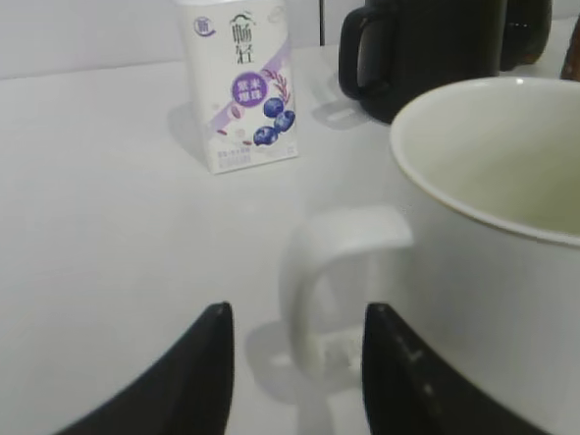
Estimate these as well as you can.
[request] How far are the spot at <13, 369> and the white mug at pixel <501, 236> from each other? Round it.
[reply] roughly 17 centimeters
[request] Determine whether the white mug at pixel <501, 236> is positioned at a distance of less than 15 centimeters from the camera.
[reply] yes
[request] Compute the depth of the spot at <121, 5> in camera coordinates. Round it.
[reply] roughly 40 centimeters
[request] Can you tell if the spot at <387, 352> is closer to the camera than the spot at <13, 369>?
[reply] yes
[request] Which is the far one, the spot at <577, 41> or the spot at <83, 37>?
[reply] the spot at <83, 37>
